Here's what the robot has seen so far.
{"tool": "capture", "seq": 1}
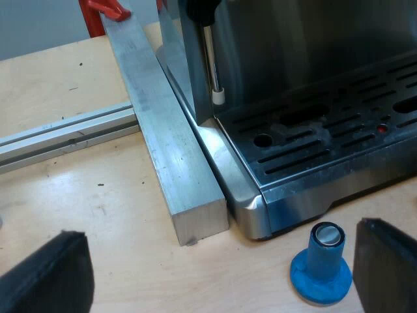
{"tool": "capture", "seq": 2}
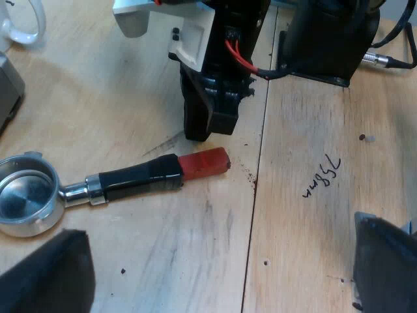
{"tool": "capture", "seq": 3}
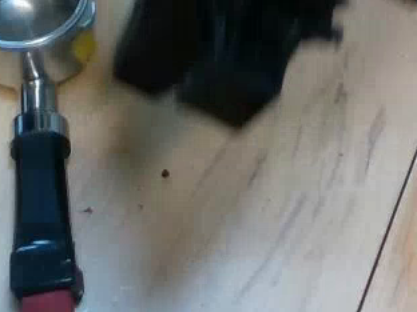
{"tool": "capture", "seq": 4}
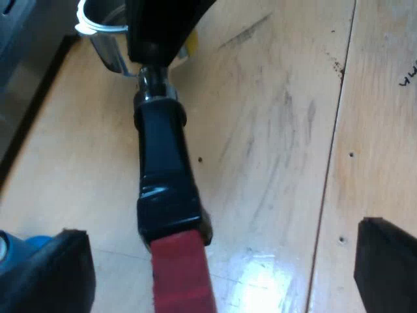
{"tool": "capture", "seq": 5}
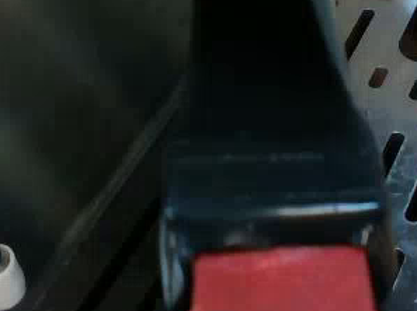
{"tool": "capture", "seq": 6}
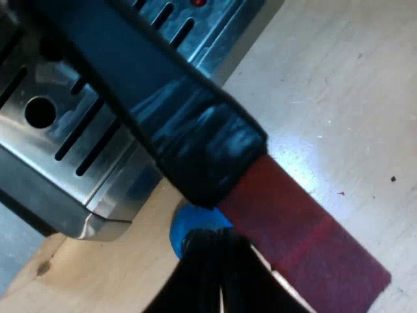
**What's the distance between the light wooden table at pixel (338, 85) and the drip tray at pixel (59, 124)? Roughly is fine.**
Approx. 20 cm.

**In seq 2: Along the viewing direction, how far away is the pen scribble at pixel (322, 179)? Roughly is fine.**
Approx. 41 cm.

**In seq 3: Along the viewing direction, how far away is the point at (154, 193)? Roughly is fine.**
Approx. 36 cm.

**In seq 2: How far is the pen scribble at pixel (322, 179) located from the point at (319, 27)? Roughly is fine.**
Approx. 17 cm.

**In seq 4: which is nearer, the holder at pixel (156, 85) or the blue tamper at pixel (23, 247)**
The holder.

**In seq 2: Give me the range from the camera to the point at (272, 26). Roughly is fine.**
Approx. 54 cm.

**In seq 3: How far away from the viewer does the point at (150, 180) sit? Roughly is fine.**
Approx. 36 cm.

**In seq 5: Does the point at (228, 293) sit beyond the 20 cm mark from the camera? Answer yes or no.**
No.

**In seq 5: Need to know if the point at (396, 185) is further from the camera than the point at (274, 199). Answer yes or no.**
Yes.

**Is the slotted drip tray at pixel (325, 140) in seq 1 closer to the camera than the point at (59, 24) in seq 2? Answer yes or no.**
Yes.

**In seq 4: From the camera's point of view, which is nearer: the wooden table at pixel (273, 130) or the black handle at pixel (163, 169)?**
The black handle.

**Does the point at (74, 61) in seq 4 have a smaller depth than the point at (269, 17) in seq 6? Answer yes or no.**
No.

